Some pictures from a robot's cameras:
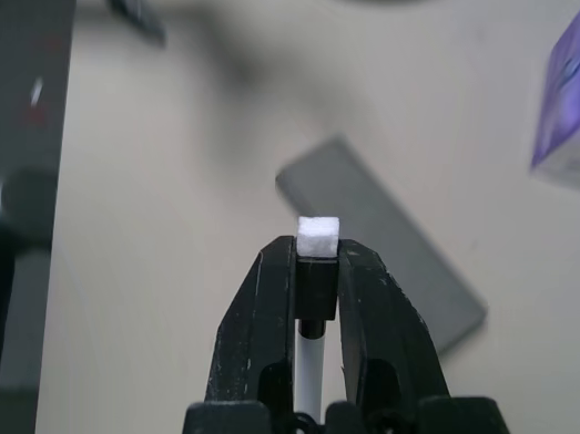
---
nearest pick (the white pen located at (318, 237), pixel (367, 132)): the white pen located at (318, 237)
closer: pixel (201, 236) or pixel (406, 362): pixel (406, 362)
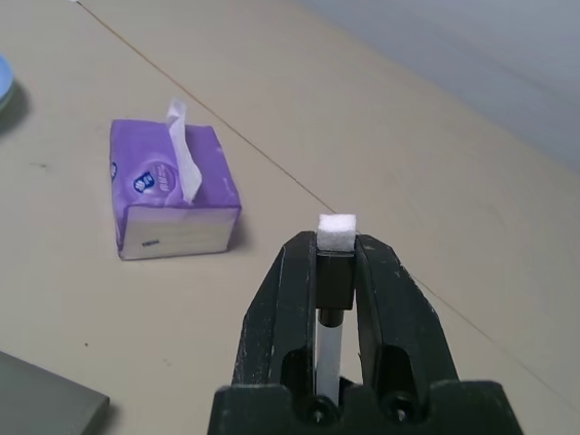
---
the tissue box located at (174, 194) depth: 0.322 m
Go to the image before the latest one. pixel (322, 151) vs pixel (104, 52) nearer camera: pixel (322, 151)
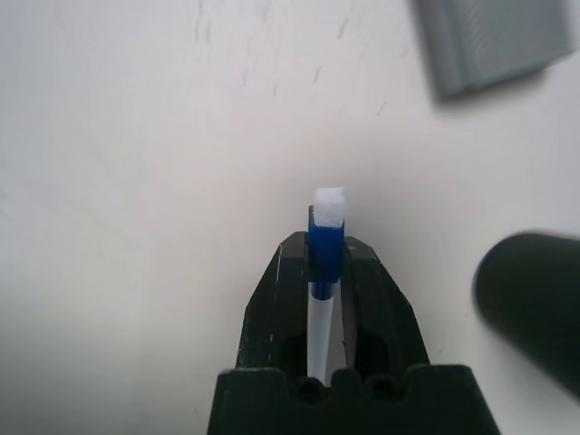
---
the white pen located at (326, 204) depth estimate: 0.121 m
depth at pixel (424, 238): 0.186 m
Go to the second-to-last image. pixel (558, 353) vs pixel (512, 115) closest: pixel (558, 353)
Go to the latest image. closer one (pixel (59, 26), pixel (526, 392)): pixel (59, 26)
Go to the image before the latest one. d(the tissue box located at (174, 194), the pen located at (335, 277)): 0.230 m
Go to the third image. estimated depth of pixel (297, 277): 0.101 m
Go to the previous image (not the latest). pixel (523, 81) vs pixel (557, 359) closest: pixel (557, 359)
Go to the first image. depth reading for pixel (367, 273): 0.106 m
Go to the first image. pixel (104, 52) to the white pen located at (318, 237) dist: 0.325 m
